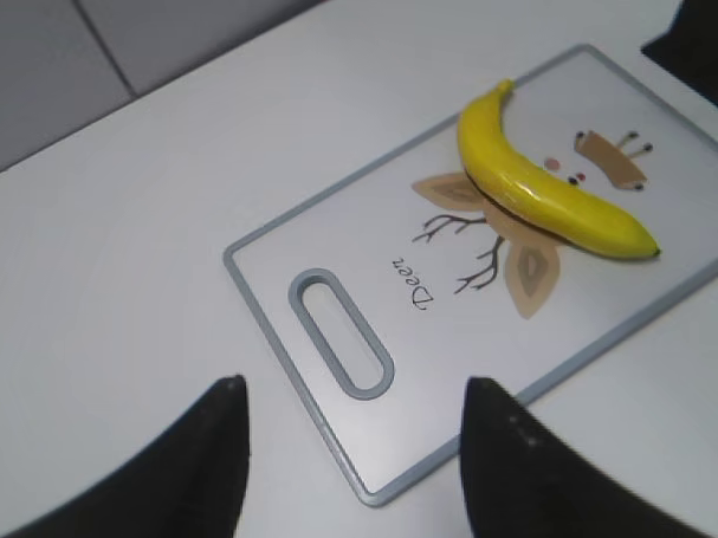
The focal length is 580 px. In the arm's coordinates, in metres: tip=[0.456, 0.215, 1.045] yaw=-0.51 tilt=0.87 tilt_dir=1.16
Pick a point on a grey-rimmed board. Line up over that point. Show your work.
Grey-rimmed board: at (390, 432)
Where the gripper would land: (398, 535)
Error right in the picture ≈ -0.002 m
Error up in the picture ≈ 0.061 m
Picture right, in the arm's axes = (cos(yaw), sin(yaw)) = (cos(-0.51), sin(-0.51)) = (0.873, -0.488)
Picture up, in the arm's axes = (-sin(yaw), cos(yaw)) = (0.488, 0.873)
Move = error right × picture right + error up × picture up = -0.002 × (0.873, -0.488) + 0.061 × (0.488, 0.873) = (0.028, 0.054) m
New position = tip + move = (0.456, 0.215) + (0.028, 0.054) = (0.484, 0.269) m
Distance to move = √(0.028² + 0.054²) = 0.061 m
Lined up before moving (within 0.02 m)? 0.061 ≥ 0.02, so no
